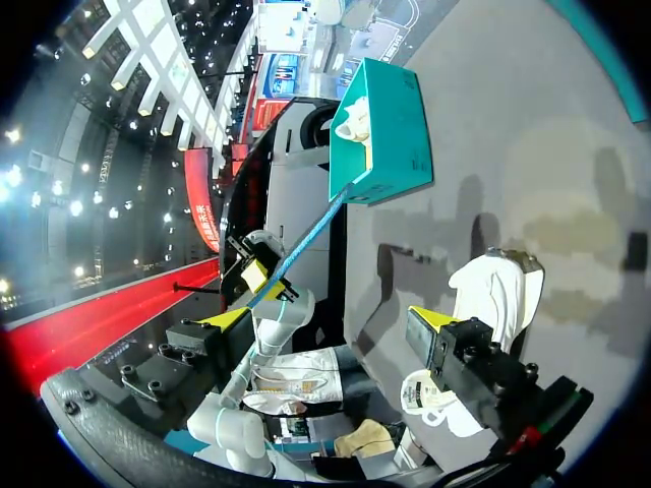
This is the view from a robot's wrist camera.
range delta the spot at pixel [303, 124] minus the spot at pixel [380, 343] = 6.7 feet
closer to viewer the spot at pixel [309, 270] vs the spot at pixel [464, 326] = the spot at pixel [464, 326]
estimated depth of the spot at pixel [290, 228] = 8.6 feet
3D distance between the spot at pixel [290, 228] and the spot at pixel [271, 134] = 4.2 feet
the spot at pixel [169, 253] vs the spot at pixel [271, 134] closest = the spot at pixel [271, 134]
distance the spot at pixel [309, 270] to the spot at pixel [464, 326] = 8.7 feet
